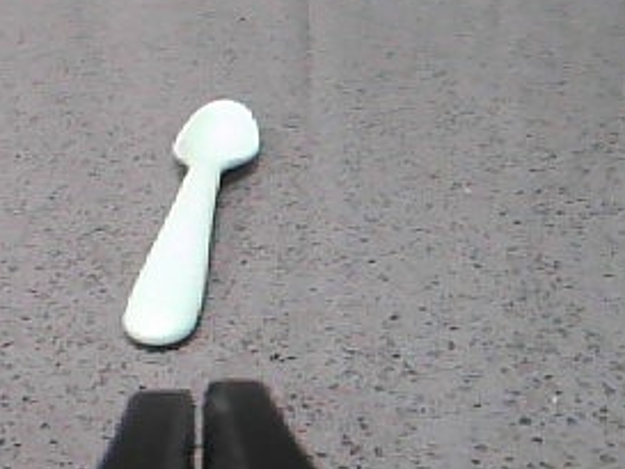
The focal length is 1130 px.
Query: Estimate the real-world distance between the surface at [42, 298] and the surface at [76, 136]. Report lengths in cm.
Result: It's about 12.8 cm.
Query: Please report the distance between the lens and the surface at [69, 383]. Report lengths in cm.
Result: Roughly 30.8 cm from the viewpoint.
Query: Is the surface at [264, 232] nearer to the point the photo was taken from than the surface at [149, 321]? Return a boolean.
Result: false
